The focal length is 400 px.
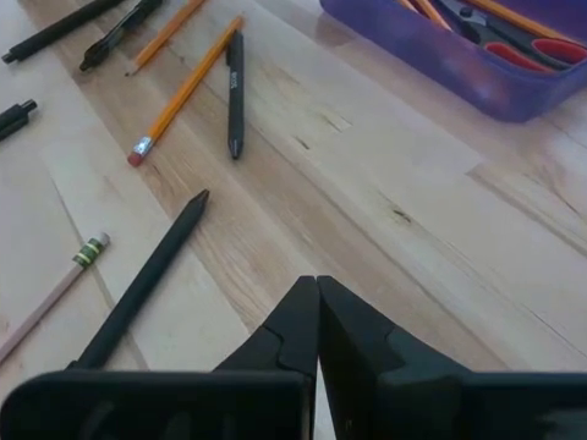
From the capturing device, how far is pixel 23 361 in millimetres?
165

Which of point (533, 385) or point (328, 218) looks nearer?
point (533, 385)

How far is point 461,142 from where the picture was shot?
25.1 cm

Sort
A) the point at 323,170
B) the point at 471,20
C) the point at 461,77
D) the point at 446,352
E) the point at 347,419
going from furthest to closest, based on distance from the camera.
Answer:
the point at 471,20 > the point at 461,77 > the point at 323,170 > the point at 446,352 > the point at 347,419

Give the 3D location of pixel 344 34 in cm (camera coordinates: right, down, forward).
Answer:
(4.1, -15.1, 32.6)

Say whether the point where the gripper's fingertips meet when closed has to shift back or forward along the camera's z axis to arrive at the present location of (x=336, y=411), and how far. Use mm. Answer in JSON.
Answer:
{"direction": "back", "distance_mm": 28}

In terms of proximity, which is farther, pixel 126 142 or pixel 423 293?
pixel 126 142

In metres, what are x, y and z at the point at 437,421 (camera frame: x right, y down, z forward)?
(0.015, 0.021, 0.042)

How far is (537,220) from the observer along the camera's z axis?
214 millimetres

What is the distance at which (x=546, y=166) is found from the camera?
23.9 cm

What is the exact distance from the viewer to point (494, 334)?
0.177m

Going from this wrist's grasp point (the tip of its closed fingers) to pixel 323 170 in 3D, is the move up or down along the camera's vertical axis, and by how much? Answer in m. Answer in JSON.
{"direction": "up", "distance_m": 0.048}

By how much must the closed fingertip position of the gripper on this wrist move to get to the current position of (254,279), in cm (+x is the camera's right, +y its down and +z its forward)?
(-2.5, 0.9, 8.2)

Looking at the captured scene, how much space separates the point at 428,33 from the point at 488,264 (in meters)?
0.163

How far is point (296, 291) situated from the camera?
0.093 metres

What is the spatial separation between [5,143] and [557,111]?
0.361 m

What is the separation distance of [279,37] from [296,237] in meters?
0.197

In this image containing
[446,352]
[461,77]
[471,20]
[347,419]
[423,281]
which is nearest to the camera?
[347,419]

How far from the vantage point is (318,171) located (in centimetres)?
23.4

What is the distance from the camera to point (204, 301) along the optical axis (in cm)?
18.4

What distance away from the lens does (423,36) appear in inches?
10.81

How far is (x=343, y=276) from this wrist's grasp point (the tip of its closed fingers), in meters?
0.086

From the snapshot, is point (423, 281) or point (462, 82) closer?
point (423, 281)

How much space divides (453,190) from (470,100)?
83 millimetres

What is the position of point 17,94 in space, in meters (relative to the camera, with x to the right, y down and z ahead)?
(-0.199, -0.090, 0.277)

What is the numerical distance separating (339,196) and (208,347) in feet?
0.350

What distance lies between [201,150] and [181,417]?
0.726 ft
